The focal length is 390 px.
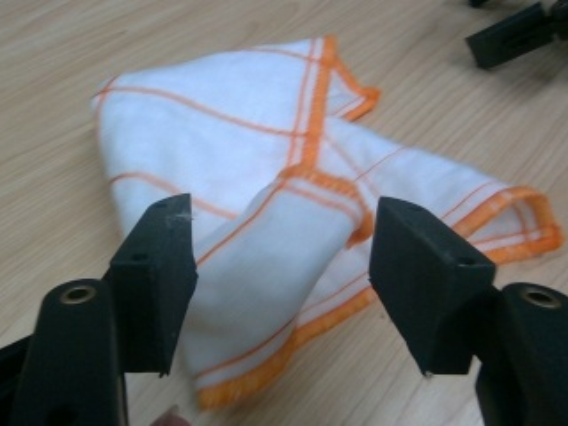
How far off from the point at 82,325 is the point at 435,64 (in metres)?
0.268

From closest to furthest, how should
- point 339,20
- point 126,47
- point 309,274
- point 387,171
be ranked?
point 309,274
point 387,171
point 126,47
point 339,20

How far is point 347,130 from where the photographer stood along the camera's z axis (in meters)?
0.197

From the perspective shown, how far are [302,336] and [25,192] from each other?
15.2 centimetres

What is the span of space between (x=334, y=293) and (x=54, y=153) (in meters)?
0.163

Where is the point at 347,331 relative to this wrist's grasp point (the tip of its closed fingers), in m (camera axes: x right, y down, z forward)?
(0.025, 0.039, 0.041)

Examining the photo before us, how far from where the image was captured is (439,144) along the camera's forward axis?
0.219 meters

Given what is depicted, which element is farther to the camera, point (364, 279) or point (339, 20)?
point (339, 20)

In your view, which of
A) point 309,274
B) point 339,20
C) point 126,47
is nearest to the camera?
point 309,274

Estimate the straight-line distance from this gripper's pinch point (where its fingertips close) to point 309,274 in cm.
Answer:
3.5

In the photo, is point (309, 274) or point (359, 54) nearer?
point (309, 274)

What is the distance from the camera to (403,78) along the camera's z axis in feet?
0.826

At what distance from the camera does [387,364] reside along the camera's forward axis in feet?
0.487

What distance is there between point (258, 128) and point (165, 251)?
0.119 meters

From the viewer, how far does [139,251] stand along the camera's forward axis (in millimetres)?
73

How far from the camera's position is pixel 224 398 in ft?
0.434

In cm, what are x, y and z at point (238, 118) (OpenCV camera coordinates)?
(-2.2, -4.6, 18.4)

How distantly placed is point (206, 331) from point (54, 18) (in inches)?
10.94

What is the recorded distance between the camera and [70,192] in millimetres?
184

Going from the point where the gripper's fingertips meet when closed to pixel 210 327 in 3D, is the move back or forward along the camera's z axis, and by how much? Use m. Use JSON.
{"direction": "forward", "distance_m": 0.020}

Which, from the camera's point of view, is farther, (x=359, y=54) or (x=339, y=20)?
(x=339, y=20)

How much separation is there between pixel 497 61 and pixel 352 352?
0.684 ft

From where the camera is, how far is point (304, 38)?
27.3cm

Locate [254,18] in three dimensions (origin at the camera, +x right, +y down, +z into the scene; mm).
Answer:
(-22, -145, 285)

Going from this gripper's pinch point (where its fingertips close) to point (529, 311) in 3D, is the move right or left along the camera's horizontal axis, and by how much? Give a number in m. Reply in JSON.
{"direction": "right", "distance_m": 0.041}

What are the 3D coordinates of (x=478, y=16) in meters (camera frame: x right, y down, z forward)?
(0.144, -0.146, 0.300)

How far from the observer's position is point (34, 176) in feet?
0.617
